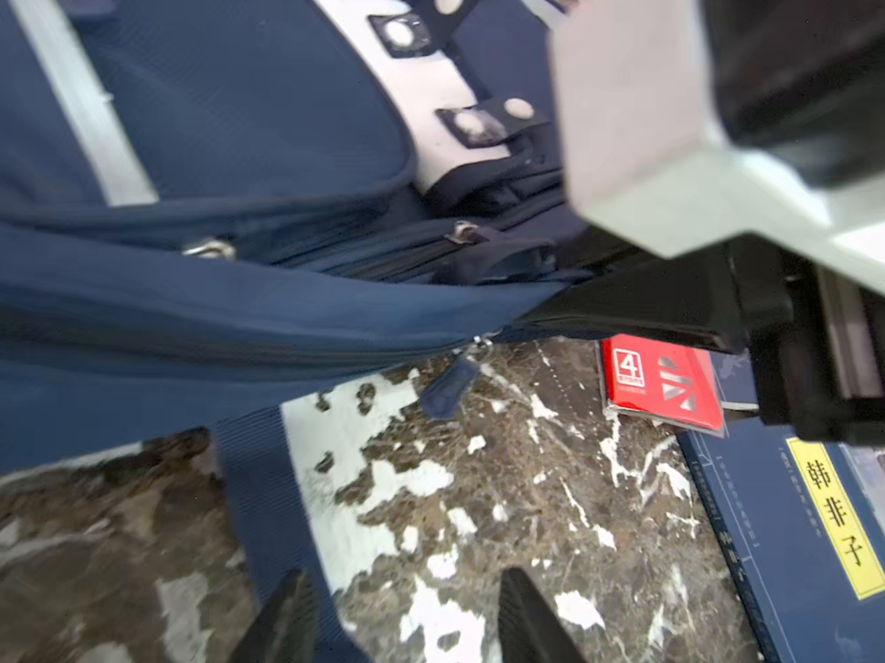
Query: Would pushing the red pack toward the gripper mean moving it leftward in the camera's view?
A. no B. yes
Result: B
Query: Someone who gets it right says the red pack is on which side of the gripper in the camera view, right or left?
A. left B. right
Result: B
